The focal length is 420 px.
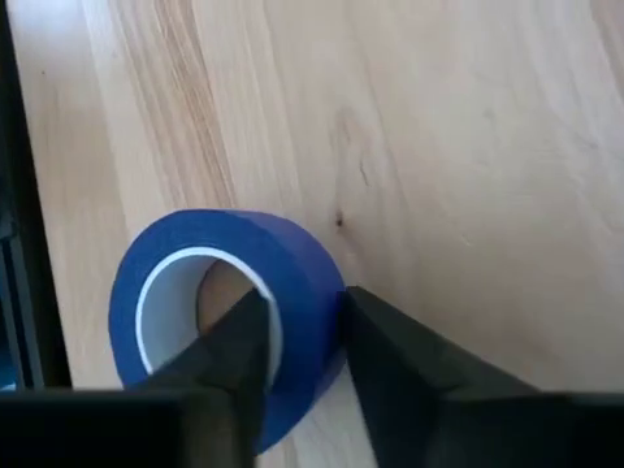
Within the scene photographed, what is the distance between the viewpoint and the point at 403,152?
10.0 cm

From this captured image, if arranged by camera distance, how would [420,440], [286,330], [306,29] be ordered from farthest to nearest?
[306,29], [286,330], [420,440]

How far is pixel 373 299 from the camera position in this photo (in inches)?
3.85

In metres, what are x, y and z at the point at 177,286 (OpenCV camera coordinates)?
(-0.036, 0.014, 0.111)

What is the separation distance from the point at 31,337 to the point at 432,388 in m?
0.164

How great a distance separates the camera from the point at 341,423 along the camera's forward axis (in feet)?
0.355

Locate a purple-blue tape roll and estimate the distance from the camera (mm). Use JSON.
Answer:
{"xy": [234, 254], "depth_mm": 93}

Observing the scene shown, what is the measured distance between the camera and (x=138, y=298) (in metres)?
0.102

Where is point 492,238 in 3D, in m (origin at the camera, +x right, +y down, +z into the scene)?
(0.038, 0.001, 0.094)

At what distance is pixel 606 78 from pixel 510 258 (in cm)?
3.9

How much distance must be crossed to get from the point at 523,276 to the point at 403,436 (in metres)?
0.043

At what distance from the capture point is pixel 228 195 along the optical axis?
12.3 centimetres

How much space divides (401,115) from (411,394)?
0.204 feet

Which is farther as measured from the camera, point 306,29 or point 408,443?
point 306,29

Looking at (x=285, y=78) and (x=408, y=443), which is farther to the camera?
(x=285, y=78)

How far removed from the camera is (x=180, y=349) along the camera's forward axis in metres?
0.113

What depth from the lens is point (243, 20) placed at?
117 mm

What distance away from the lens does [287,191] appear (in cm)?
11.2
